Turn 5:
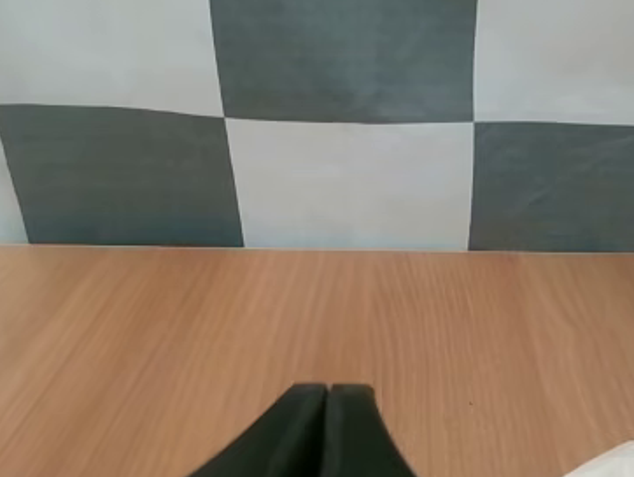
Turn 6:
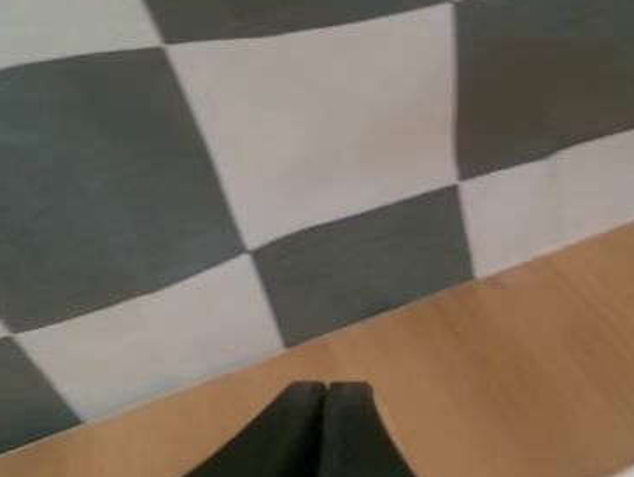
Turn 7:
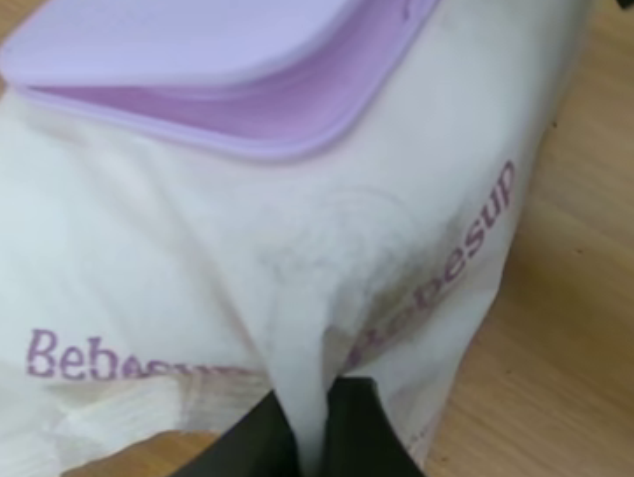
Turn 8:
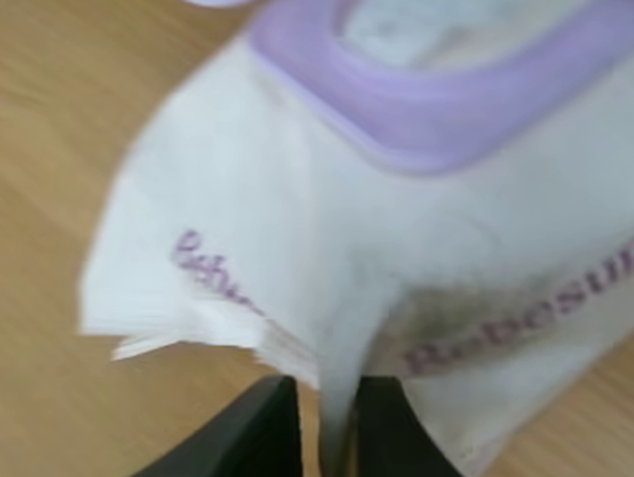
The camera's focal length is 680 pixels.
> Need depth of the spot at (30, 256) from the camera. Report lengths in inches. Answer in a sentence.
The camera is 10.7 inches from the spot at (30, 256).
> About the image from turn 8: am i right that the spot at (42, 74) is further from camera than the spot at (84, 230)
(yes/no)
yes
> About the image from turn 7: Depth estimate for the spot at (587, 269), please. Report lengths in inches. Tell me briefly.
7.8 inches or so.
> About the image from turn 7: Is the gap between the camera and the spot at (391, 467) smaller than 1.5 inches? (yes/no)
no
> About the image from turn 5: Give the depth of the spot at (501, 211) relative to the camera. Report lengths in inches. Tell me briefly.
Around 16.7 inches.
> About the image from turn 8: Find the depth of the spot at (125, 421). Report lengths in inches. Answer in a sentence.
The camera is 9.0 inches from the spot at (125, 421).
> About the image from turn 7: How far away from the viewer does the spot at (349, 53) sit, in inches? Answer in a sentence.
It's 5.3 inches away.
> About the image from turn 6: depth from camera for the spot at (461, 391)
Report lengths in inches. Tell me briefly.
Around 17.9 inches.
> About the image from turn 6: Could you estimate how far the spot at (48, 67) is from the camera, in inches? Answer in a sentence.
The depth is 14.3 inches.
